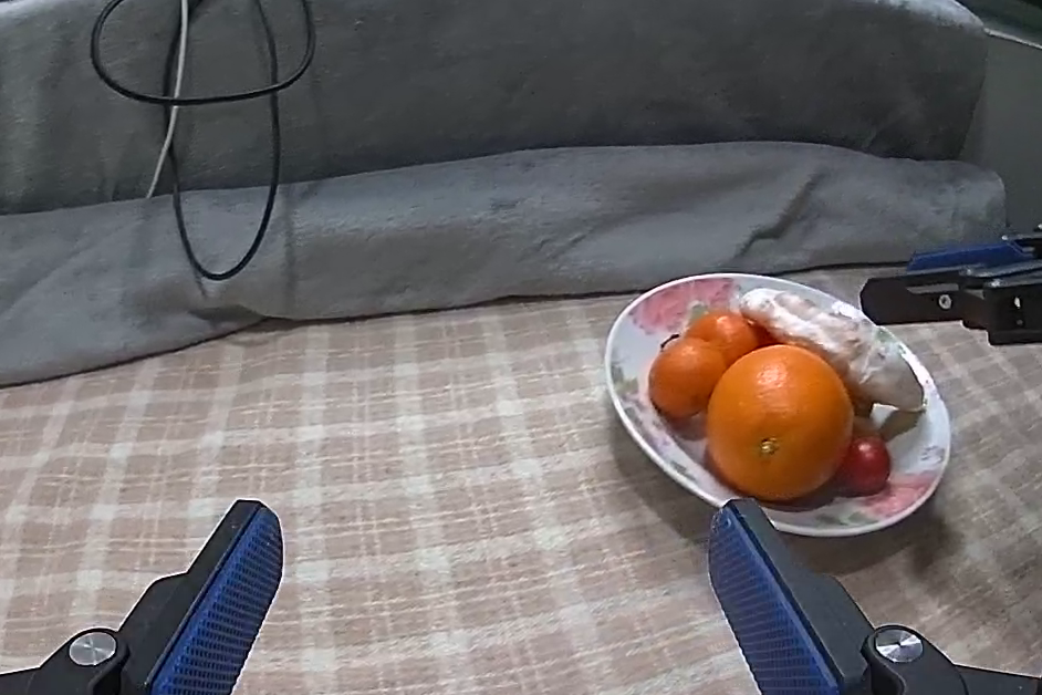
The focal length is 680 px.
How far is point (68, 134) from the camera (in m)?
0.33
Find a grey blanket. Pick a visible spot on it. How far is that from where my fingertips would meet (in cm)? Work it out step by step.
Where the fingertips would meet: at (494, 505), depth: about 13.1 cm
Grey blanket: at (25, 294), depth: about 32.5 cm
Forward = object depth - fingertip depth = 32.5 - 13.1 = 19.4 cm
Right of the fingertips: about -27.1 cm
Down from the fingertips: about -5.4 cm
Total distance = sqrt(forward^2 + right^2 + down^2) = sqrt(19.4^2 + (-27.1)^2 + (-5.4)^2) = 33.8 cm
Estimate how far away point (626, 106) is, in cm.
40.6
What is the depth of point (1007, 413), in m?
0.33
